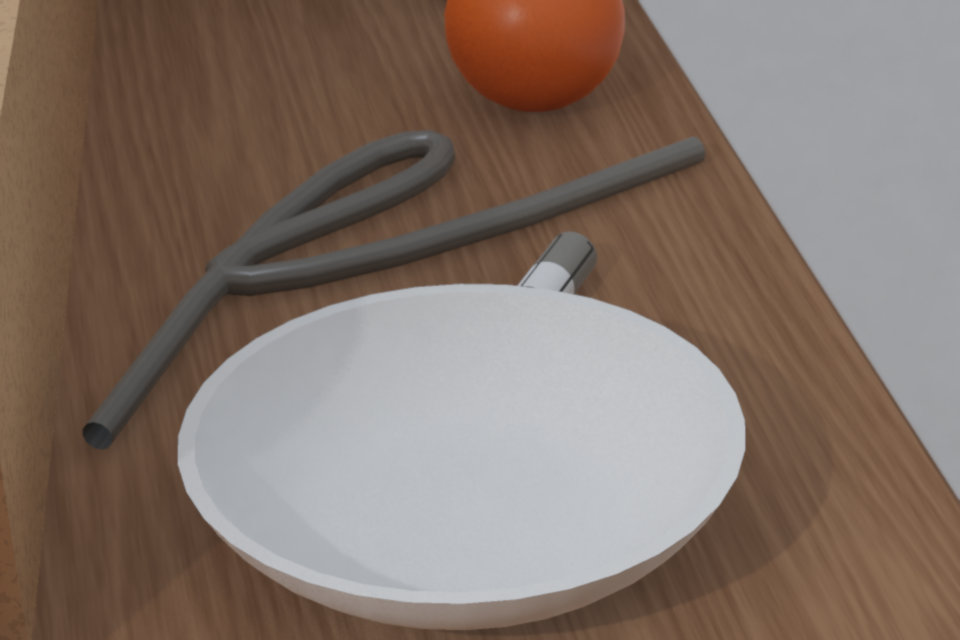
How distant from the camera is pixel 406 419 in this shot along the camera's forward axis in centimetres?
48.3

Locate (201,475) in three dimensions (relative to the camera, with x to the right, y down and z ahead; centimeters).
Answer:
(-4.9, 2.7, 44.0)

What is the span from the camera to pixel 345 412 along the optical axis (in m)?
0.480

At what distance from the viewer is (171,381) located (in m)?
0.508

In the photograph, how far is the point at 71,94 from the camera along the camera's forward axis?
578 millimetres

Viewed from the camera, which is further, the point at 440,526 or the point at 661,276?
the point at 661,276

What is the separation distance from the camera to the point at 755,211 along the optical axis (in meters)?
0.561

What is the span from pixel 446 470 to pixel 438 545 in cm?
2.3

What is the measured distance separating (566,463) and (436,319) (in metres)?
0.040

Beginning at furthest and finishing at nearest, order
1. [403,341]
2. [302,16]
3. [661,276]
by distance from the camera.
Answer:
[302,16]
[661,276]
[403,341]

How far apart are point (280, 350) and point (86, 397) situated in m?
0.050

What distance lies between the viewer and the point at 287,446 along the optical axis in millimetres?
470

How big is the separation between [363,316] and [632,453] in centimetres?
6.0

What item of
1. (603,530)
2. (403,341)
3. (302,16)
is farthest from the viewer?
(302,16)

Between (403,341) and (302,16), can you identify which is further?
(302,16)

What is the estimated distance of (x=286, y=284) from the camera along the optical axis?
53.3 centimetres

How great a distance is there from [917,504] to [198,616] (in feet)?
0.437

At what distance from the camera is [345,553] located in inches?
17.71

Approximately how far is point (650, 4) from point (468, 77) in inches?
69.90

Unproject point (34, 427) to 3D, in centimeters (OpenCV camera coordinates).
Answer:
(-8.2, 2.0, 46.3)

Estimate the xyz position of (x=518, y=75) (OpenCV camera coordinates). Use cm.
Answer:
(0.9, -5.7, 58.3)

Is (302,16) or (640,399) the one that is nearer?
(640,399)

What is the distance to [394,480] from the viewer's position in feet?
1.538
